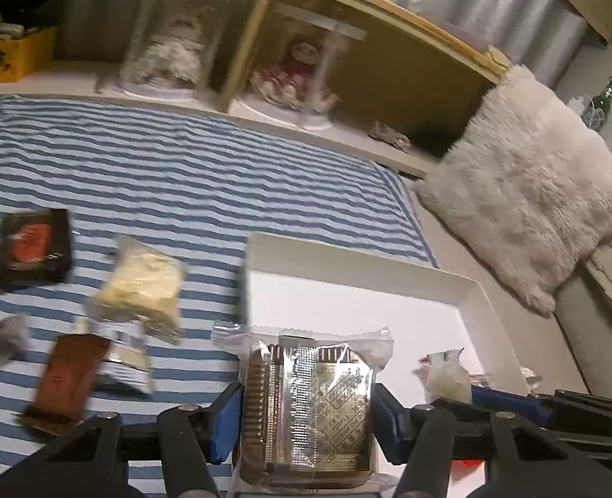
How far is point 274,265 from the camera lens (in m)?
0.40

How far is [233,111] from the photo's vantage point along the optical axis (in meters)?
0.63

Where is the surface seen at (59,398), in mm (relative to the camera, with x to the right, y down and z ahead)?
(-172, 96, 200)

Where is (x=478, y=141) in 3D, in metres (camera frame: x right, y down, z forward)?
(0.318, -0.211, 0.626)

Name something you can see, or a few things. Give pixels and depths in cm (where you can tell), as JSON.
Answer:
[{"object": "shelf", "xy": [208, 95], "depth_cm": 63.4}, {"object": "white box", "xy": [358, 250]}, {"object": "fluffy pillow", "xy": [527, 180], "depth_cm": 56.1}, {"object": "black packet", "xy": [36, 248], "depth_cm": 26.6}, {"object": "striped blanket", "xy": [158, 165], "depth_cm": 45.0}, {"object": "round snack", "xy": [445, 375], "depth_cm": 18.7}]

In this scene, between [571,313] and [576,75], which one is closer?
[571,313]

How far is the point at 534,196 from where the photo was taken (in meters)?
0.56

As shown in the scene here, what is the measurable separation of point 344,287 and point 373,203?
20.3 centimetres

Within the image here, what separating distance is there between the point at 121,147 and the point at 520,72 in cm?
71.4

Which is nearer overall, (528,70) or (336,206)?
(336,206)

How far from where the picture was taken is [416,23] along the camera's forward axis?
536mm

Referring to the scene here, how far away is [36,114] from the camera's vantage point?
43.5cm

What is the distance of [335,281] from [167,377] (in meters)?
0.22

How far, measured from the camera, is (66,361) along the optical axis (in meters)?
0.22

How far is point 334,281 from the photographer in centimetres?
42.7

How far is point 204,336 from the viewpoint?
31.8 centimetres

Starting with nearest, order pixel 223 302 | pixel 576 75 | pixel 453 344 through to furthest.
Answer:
1. pixel 223 302
2. pixel 453 344
3. pixel 576 75

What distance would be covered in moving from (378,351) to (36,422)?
0.23 meters
